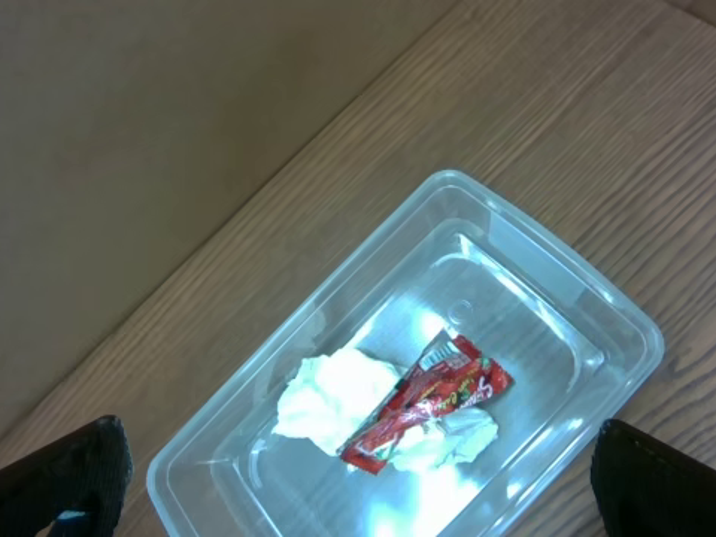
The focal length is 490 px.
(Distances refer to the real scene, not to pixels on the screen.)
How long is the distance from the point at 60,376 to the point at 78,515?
0.499 metres

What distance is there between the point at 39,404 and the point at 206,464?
0.775 feet

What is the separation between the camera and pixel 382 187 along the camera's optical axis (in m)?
0.476

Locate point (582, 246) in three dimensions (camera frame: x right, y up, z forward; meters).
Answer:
(0.190, 0.018, 0.408)

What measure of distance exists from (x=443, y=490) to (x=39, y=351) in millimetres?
388

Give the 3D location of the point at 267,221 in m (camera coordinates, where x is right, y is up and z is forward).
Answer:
(-0.093, 0.048, 0.499)

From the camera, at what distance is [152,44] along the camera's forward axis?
12.82 inches

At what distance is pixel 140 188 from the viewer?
0.404 meters

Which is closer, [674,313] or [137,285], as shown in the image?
[674,313]

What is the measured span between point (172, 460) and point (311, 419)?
0.108 m

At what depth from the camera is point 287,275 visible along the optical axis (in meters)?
0.476

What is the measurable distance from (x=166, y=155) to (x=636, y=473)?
0.399m

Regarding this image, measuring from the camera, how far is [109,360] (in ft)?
1.650

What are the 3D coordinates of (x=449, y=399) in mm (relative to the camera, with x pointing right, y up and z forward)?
(67, -95, 354)

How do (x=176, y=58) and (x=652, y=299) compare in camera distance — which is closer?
(x=176, y=58)

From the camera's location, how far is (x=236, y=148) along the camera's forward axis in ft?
1.459

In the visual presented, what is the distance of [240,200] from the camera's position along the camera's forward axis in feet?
1.645

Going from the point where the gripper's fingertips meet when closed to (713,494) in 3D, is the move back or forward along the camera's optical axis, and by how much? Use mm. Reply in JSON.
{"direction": "back", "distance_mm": 30}

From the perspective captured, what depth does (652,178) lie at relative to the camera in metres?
0.408

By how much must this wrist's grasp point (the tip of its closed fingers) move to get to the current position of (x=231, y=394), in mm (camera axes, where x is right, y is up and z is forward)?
(-90, -56, 251)

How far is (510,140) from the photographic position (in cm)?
45.3

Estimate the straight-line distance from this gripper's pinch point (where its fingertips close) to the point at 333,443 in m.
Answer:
0.315

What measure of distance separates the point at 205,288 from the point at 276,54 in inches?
9.36

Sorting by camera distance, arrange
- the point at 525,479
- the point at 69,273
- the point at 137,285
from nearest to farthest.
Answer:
the point at 525,479, the point at 69,273, the point at 137,285

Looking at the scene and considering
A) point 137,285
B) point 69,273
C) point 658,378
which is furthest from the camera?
point 137,285

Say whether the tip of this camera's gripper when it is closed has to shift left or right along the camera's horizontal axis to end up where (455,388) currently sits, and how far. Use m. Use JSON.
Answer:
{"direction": "right", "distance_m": 0.072}

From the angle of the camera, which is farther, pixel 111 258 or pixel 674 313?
pixel 111 258
